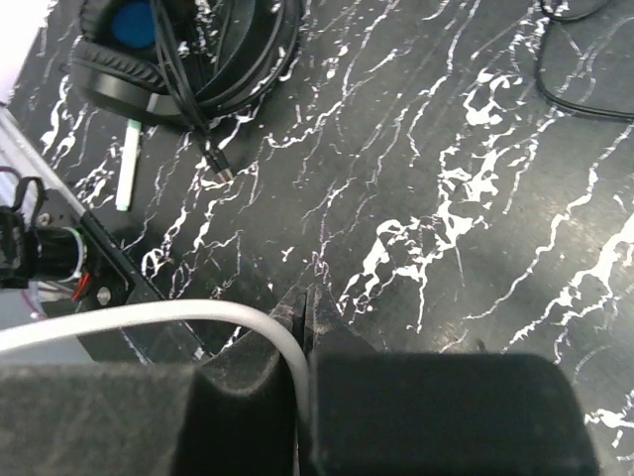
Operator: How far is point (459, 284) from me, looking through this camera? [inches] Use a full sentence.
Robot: Measured from the camera, point (459, 284) is 12.6 inches away.
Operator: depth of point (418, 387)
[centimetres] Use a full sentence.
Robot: Point (418, 387) has a depth from the camera of 3.2 centimetres.
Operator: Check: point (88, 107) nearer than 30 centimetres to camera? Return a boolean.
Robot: false
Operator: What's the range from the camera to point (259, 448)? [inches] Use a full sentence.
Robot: Point (259, 448) appears at a camera distance of 2.4 inches.
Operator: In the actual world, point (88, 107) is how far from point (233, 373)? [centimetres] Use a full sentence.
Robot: Between point (88, 107) and point (233, 373), the distance is 56.6 centimetres.
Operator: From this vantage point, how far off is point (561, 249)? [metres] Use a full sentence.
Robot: The distance from the camera to point (561, 249) is 0.290 metres.
